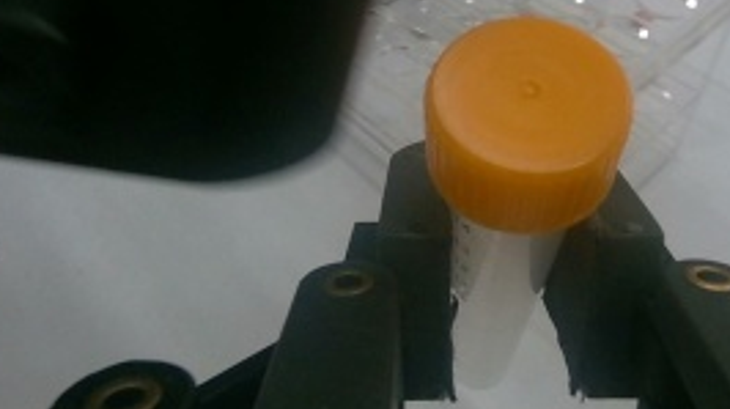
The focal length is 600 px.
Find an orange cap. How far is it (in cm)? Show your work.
Location: (528, 94)
Edges: (529, 17), (529, 231)
Size in the image = 231 − 17 = 214 px
Physical size ≈ 2.3 cm
Distance from the camera = focal length × physical size / size in the image = 600 × 2.3 / 214 = 6.4 cm
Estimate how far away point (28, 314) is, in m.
0.197
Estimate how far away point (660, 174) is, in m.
0.230
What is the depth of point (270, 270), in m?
0.206
